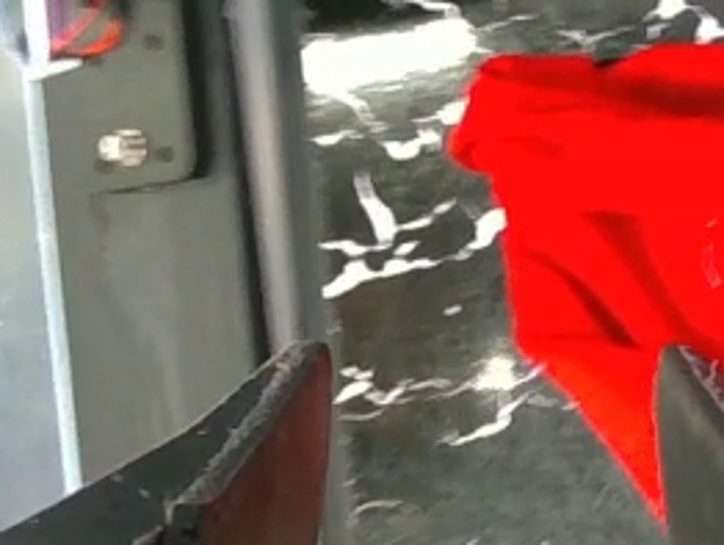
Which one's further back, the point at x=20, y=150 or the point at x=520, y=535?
point at x=20, y=150

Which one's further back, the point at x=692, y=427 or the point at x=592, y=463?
point at x=592, y=463

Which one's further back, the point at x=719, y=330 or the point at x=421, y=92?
point at x=421, y=92

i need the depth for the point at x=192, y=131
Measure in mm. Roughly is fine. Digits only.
383

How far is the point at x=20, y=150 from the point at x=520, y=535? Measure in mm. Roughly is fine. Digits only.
287

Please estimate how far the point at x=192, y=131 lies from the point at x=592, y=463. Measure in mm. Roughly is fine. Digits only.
184

